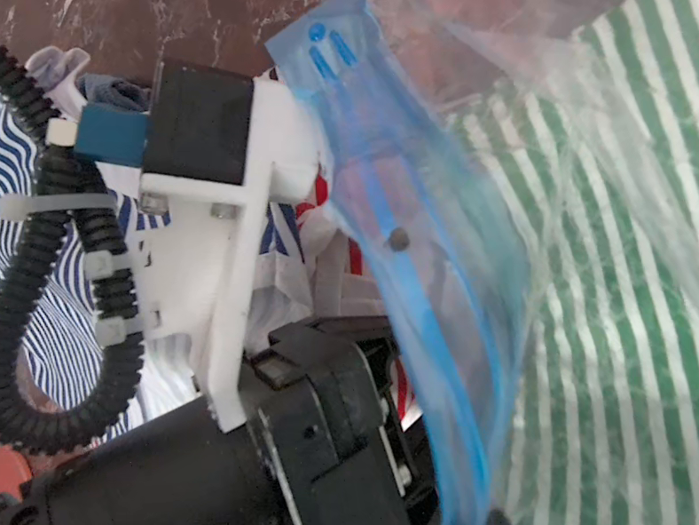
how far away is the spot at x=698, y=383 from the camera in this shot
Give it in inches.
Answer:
about 6.8 in
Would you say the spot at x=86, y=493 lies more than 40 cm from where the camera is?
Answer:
nope
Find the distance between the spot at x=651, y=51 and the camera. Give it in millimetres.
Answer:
about 167 mm
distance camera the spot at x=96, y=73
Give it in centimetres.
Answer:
about 43.9 cm
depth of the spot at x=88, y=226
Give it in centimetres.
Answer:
about 17.6 cm
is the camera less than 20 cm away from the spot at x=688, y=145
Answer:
yep
